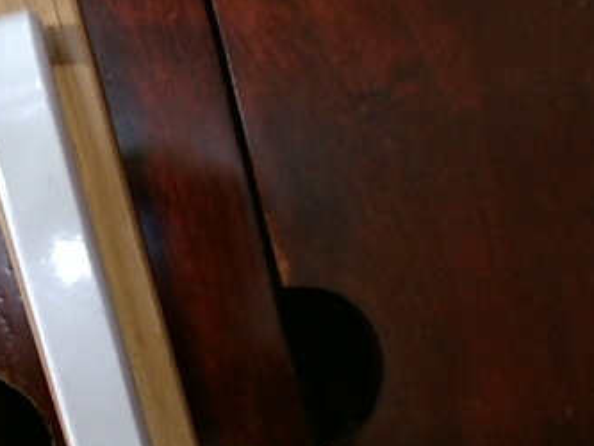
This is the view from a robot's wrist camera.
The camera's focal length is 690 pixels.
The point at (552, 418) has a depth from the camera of 17.8cm.
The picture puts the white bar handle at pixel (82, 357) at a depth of 12.2cm.
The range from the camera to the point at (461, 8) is 16.6cm.
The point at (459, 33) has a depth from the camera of 16.7cm.
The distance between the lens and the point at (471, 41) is 16.7cm.
